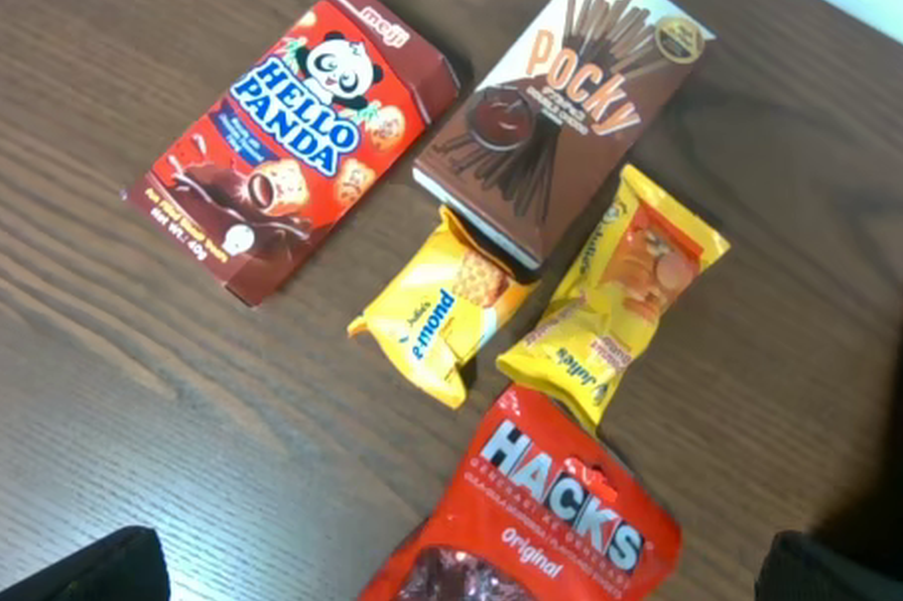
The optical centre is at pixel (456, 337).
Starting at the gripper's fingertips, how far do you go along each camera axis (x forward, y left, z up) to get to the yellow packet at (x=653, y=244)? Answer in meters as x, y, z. (0.205, -0.092, 0.076)
